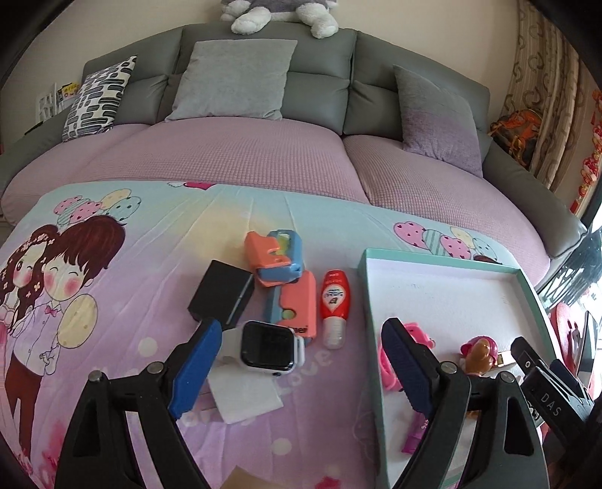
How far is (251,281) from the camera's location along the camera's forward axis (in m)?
0.19

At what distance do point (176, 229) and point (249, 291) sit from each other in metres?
0.14

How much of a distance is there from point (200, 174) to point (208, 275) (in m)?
0.27

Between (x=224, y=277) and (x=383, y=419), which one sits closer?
(x=383, y=419)

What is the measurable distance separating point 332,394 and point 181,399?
0.13 metres

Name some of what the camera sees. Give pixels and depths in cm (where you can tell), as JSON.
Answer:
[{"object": "pink wristband", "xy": [385, 362]}, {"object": "red tube", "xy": [333, 305], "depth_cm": 19.3}, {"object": "white paper square", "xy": [245, 397], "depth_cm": 12.8}, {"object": "black adapter", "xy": [220, 292], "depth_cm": 17.7}, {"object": "white smartwatch", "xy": [267, 348], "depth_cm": 13.8}, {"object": "teal-rimmed white tray", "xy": [369, 286]}]

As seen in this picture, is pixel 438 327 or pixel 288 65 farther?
pixel 288 65

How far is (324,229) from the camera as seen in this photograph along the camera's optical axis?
11.27 inches

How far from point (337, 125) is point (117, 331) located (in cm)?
91.3

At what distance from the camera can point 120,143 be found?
46.2 cm

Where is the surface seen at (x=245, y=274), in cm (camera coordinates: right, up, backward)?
(-4.5, -1.3, -19.0)

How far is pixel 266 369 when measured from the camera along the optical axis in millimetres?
132

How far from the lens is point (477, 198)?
49.5 centimetres

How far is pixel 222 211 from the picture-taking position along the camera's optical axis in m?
0.28

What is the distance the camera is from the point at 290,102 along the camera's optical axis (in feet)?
2.27

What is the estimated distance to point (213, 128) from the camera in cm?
52.6

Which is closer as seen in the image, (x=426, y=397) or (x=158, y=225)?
(x=426, y=397)

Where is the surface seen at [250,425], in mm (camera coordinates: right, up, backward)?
(-35, -120, -132)
